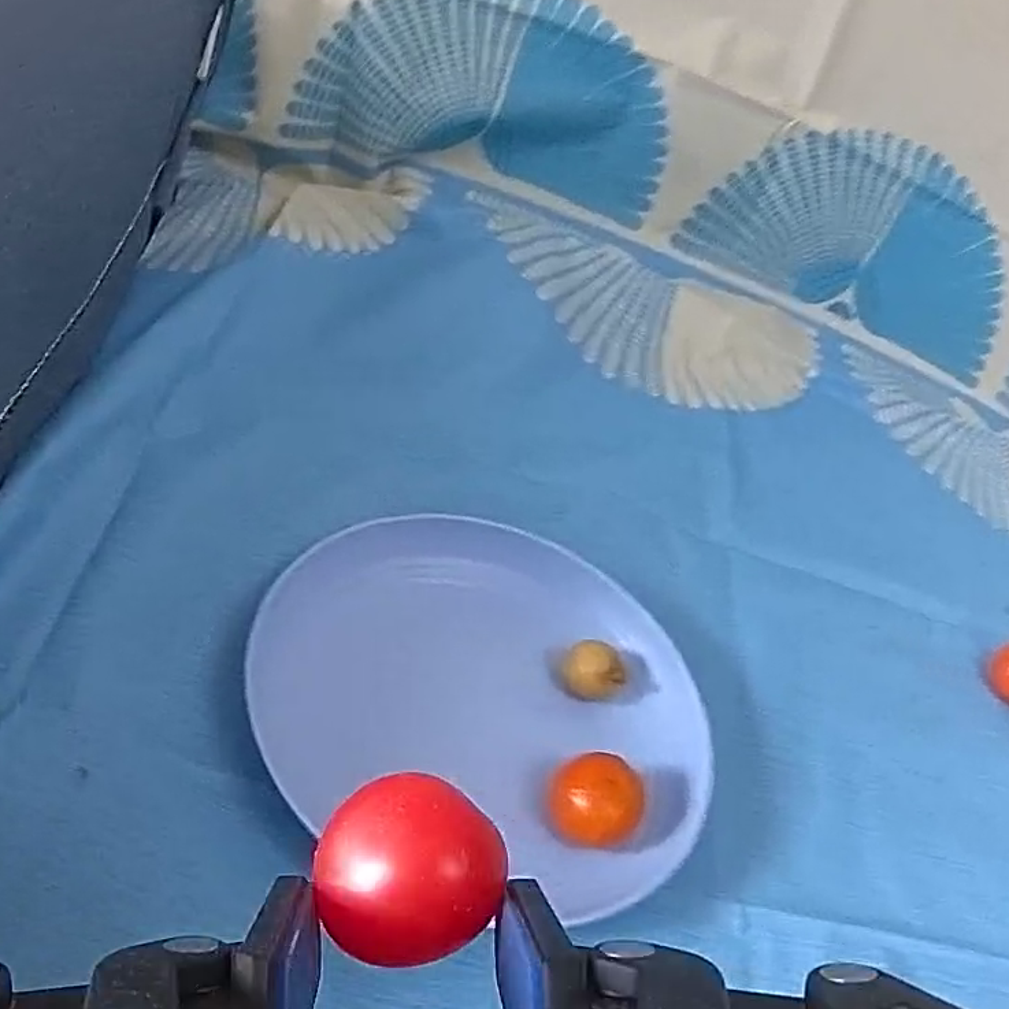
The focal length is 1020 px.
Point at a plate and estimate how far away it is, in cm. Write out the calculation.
Location: (384, 620)
Endpoints: (253, 621), (712, 785)
Apparent span = sqrt((712 - 253)**2 + (785 - 621)**2) = 487 px
True span ~ 19.7 cm
Depth = focal length * true span / apparent span = 1020 * 19.7 / 487 = 41.3 cm
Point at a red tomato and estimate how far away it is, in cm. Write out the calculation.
Location: (412, 864)
Endpoints: (337, 807), (472, 941)
Apparent span = sqrt((472 - 337)**2 + (941 - 807)**2) = 190 px
True span ~ 2.7 cm
Depth = focal length * true span / apparent span = 1020 * 2.7 / 190 = 14.5 cm
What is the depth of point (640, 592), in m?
0.49
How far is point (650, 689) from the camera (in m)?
0.44
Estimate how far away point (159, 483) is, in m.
0.45
